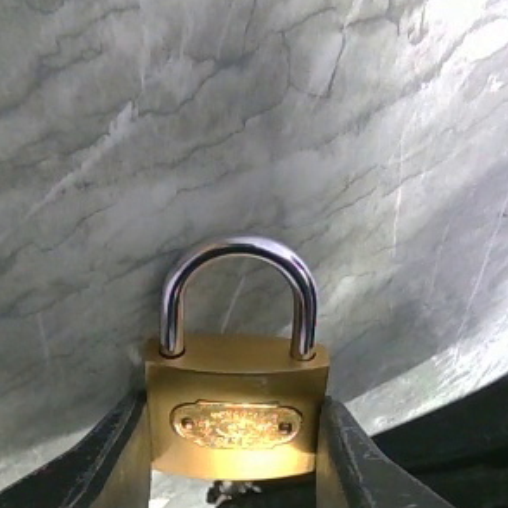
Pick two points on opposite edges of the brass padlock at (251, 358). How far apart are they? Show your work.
Physical size ≈ 3.7 cm
Edges: (146, 358), (329, 358)
Size in pixels = 329 − 146 = 183 px
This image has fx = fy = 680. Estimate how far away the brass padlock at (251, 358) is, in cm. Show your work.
Distance from the camera = focal length × physical size / size in pixels = 680 × 3.7 / 183 = 13.7 cm
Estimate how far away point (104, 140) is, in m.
0.10
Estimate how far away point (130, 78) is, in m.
0.10
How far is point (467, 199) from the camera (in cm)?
17.3
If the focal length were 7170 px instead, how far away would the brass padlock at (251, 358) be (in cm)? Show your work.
Distance from the camera = focal length × physical size / size in pixels = 7170 × 3.7 / 183 = 145.0 cm
